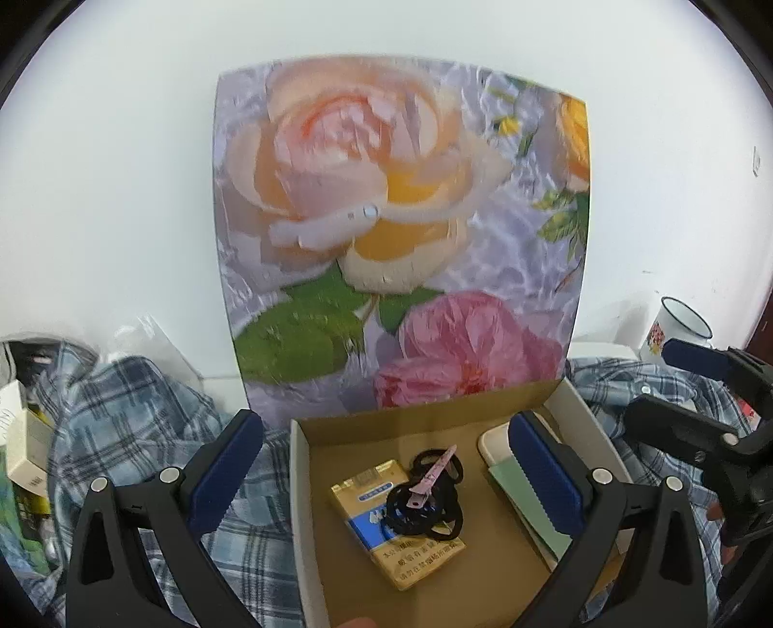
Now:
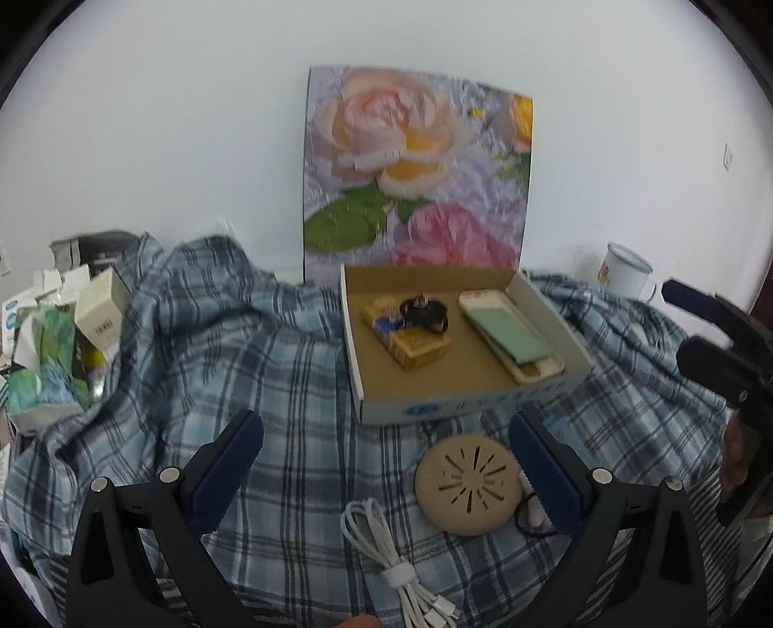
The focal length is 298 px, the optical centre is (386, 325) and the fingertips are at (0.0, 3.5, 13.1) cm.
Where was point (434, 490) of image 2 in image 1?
out of view
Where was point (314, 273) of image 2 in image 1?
[262, 408]
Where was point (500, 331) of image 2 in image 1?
[536, 504]
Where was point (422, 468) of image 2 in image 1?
out of view
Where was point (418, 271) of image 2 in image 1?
[415, 412]
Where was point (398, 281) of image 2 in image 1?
[385, 429]
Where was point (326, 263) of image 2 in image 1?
[278, 396]
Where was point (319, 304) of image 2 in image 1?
[269, 481]
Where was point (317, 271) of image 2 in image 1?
[266, 405]
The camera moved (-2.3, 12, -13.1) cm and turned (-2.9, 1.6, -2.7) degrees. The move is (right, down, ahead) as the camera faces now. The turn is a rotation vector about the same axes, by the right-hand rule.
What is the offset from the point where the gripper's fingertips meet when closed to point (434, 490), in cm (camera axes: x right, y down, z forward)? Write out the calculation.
Match in image 1: out of view, so can't triangulate
Depth by eye ≈ 17.7 cm
Right of the camera ≈ 3.2 cm
Down from the camera ≈ 11.1 cm
Offset = (right, down, depth) − fingertips = (3.2, 11.1, 17.7) − (0.0, 3.5, 13.1) = (3.2, 7.6, 4.6) cm
Would closing now pinch that exact spot? no
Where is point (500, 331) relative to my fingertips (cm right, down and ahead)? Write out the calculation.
Match in image 1: (536, 504)
Lens distortion: too large to triangulate
Depth by eye ≈ 30.7 cm
Right of the camera ≈ 12.4 cm
Down from the camera ≈ 0.6 cm
Offset = (right, down, depth) − fingertips = (12.4, 0.6, 30.7) − (0.0, 3.5, 13.1) = (12.4, -2.9, 17.6) cm
Would closing now pinch that exact spot? no
